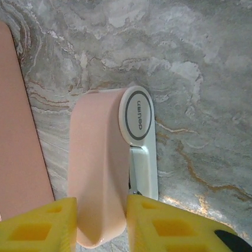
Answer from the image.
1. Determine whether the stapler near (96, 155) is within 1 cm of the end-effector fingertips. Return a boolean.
false
